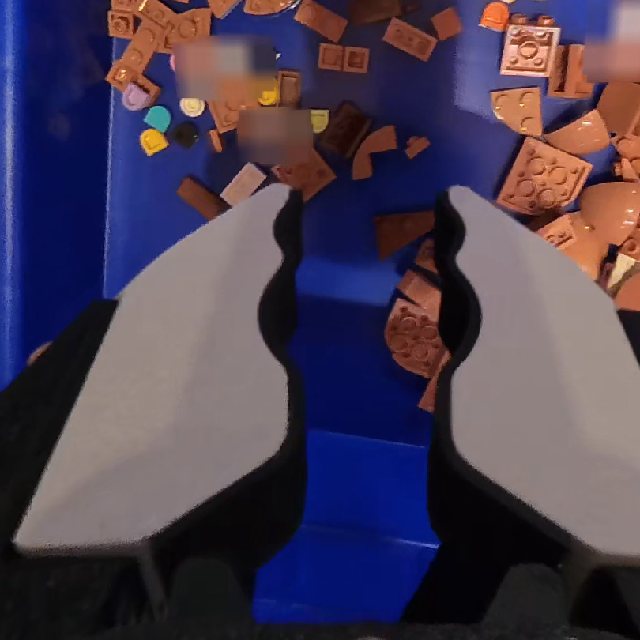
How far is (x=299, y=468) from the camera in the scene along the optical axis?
8.0 centimetres

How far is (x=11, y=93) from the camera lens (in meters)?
0.17

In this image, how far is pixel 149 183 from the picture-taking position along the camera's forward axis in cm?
22.5

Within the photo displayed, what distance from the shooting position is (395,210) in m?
0.22

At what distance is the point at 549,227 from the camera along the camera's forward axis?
19.8cm

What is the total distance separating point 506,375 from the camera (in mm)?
83

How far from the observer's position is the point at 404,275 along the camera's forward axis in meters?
0.22

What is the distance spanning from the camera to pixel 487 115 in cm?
20.1

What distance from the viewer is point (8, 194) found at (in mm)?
182
